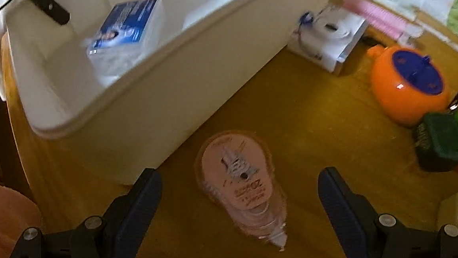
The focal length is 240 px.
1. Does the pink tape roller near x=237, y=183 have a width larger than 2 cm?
Yes.
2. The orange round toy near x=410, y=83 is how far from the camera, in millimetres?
About 156 mm.
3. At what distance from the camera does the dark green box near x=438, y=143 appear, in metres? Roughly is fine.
About 0.12 m.
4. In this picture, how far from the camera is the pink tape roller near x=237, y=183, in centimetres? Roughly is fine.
About 15 cm.
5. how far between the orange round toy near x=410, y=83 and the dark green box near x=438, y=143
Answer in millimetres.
About 56 mm.
